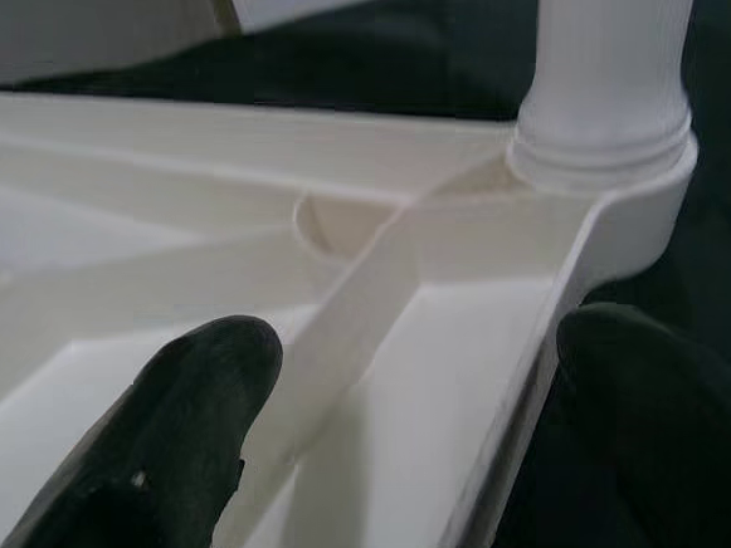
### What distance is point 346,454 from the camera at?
13.3 centimetres

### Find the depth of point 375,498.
12.1 centimetres

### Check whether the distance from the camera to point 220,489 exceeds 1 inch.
yes

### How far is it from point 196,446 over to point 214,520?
1.5 centimetres

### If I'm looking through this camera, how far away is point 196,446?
6.7 centimetres

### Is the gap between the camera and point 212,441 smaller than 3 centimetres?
no

